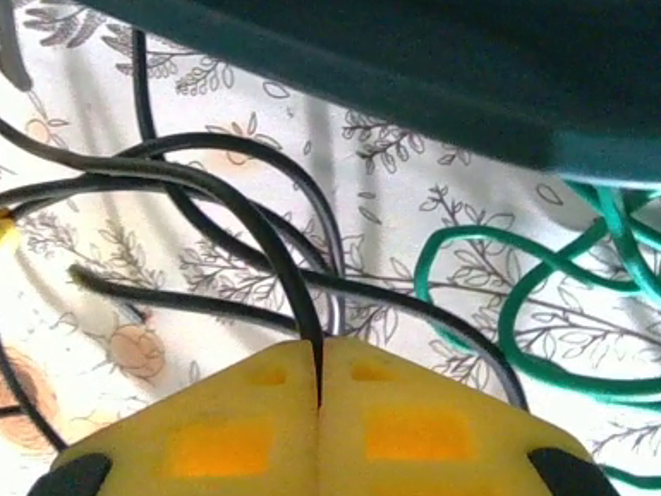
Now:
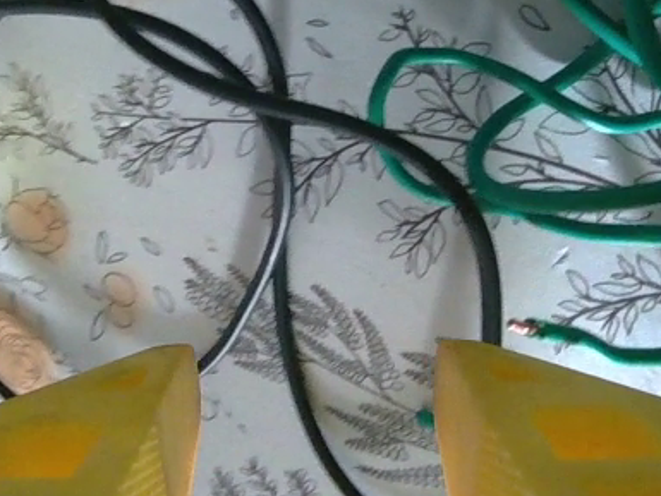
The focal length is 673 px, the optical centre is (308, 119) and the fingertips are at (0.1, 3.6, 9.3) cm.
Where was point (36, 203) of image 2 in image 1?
[136, 335]
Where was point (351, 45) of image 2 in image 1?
[396, 214]
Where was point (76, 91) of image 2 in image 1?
[164, 245]
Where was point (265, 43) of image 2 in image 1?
[322, 211]
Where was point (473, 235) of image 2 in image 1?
[511, 380]
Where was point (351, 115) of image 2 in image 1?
[400, 287]
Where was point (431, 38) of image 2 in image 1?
[464, 210]
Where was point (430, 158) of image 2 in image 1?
[469, 320]
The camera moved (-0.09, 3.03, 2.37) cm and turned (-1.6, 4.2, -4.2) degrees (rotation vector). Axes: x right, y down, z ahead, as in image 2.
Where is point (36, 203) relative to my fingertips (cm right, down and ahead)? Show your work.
In image 1: (136, 335)
Lens distortion: small
With the camera's turn undone = (136, 335) rotated by (1.6, -4.2, 4.2) degrees = (69, 304)
Disparity in y = 304 − 203 = 101 px
Pixels from centre = 304 − 119 = 185 px
Depth = (focal length × move down − pixels from centre × move ahead) ÷ disparity = (673 × 3.03 − 185 × 2.37) ÷ 101 = (2039.19 − 438.45) ÷ 101 = 1600.74 ÷ 101 = 15.8 cm
Right of the camera = (x − centre x) × depth ÷ focal length = (36 − 308) × 15.8 ÷ 673 = -6.4 cm
Down from the camera = (y − centre y) × depth ÷ focal length = (203 − 119) × 15.8 ÷ 673 = 2.0 cm
From the fingertips = (right, down, depth) − fingertips = (-6.4, 2.0, 15.8) − (0.1, 3.6, 9.3) = (-6.5, -1.6, 6.5) cm
Between the fingers? no
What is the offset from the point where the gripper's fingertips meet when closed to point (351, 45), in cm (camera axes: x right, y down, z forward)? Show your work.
In image 1: (396, 214)
Lens distortion: small
With the camera's turn undone = (396, 214) rotated by (1.6, -4.2, 4.2) degrees = (340, 199)
Disparity in y = 199 − 45 = 154 px
Pixels from centre = 199 − 119 = 80 px
Depth = (focal length × move down − pixels from centre × move ahead) ÷ disparity = (673 × 3.03 − 80 × 2.37) ÷ 154 = (2039.19 − 189.6) ÷ 154 = 1849.59 ÷ 154 = 12.0 cm
Right of the camera = (x − centre x) × depth ÷ focal length = (351 − 308) × 12.0 ÷ 673 = 0.8 cm
Down from the camera = (y − centre y) × depth ÷ focal length = (45 − 119) × 12.0 ÷ 673 = -1.3 cm
From the fingertips = (right, down, depth) − fingertips = (0.8, -1.3, 12.0) − (0.1, 3.6, 9.3) = (0.7, -4.9, 2.7) cm
Between the fingers? no
